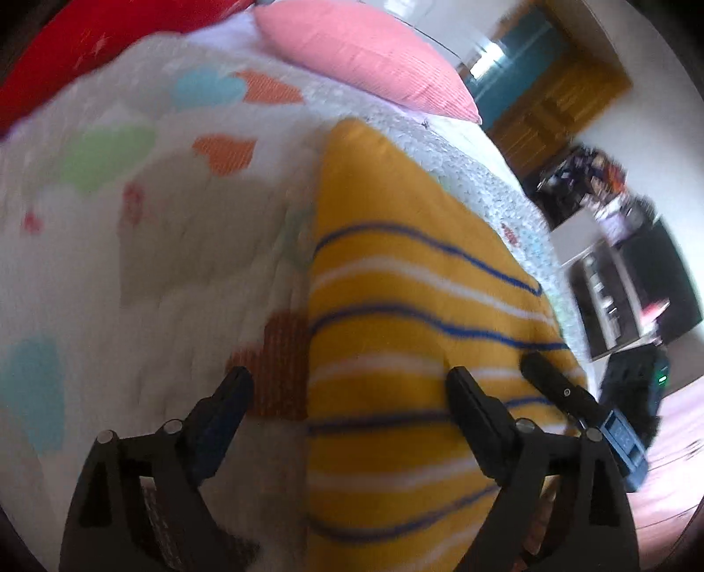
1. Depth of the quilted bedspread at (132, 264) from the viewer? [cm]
11.4
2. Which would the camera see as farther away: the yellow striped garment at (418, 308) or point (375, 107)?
point (375, 107)
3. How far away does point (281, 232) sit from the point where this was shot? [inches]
6.7
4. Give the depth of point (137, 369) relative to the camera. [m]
0.096
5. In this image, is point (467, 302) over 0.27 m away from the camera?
No.
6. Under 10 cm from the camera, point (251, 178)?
No.
